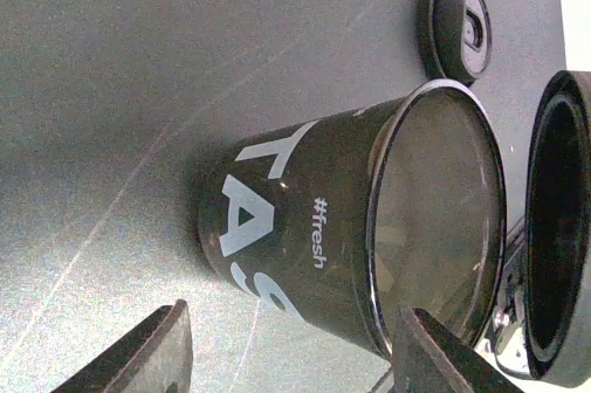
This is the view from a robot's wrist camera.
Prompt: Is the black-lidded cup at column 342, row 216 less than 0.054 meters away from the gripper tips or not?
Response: Yes

